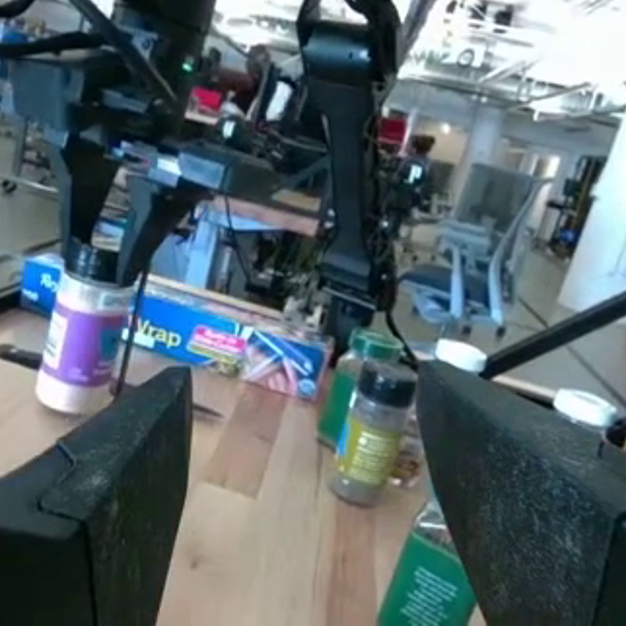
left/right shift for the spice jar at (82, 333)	Left 11 centimeters
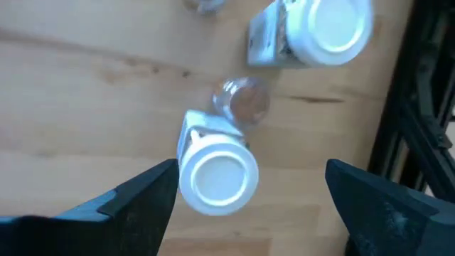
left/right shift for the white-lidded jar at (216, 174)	Left 2 centimeters
